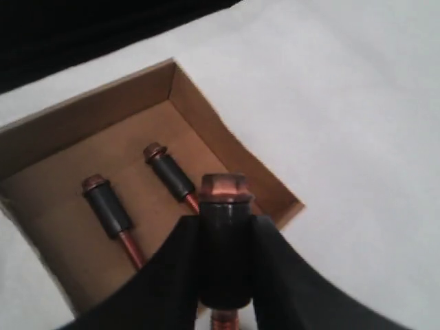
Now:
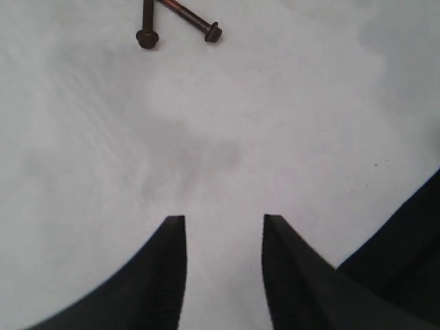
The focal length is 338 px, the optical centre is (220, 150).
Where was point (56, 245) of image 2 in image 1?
out of view
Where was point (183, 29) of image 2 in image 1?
out of view
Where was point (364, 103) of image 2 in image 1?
out of view
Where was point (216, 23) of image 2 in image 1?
out of view
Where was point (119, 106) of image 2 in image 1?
out of view
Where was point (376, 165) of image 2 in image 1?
out of view
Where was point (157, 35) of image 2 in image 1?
out of view
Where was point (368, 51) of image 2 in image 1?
out of view
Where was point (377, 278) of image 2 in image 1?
out of view
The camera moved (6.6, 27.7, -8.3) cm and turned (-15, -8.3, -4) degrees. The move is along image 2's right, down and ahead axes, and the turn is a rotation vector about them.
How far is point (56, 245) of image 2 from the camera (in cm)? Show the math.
In image 1: out of view, so can't triangulate
Depth by eye ≈ 26.6 cm
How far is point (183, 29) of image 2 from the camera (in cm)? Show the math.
In image 1: out of view, so can't triangulate
Depth by eye ≈ 32.9 cm
